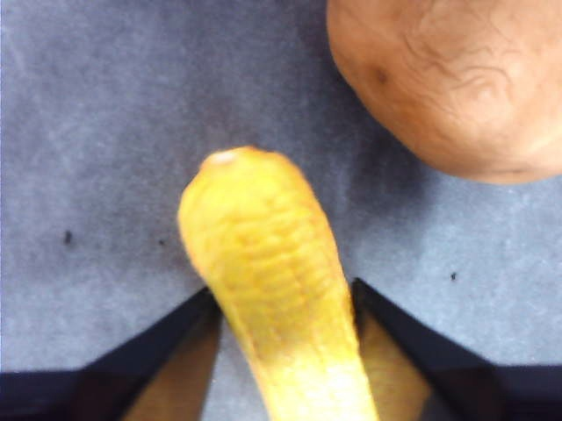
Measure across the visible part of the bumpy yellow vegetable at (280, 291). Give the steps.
Physical size ≈ 3.6 cm
Opposite edges: (224, 313), (341, 268)
Size in pixels = √((341 − 224)² + (313 − 268)²) = 125 px
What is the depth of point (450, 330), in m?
0.111
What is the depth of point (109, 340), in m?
0.101
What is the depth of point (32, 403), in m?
0.076
